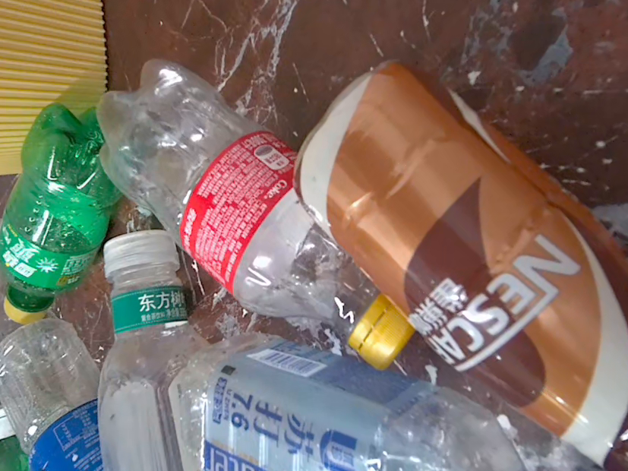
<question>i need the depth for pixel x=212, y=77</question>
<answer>26.9 centimetres.</answer>
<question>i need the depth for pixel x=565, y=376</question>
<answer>13.5 centimetres.</answer>
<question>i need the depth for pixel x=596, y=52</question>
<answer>16.6 centimetres.</answer>
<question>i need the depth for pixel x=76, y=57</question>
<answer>30.7 centimetres.</answer>
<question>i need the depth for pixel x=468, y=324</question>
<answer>14.0 centimetres.</answer>
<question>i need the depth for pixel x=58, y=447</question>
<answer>30.1 centimetres.</answer>
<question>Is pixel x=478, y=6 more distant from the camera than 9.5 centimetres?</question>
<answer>Yes.</answer>
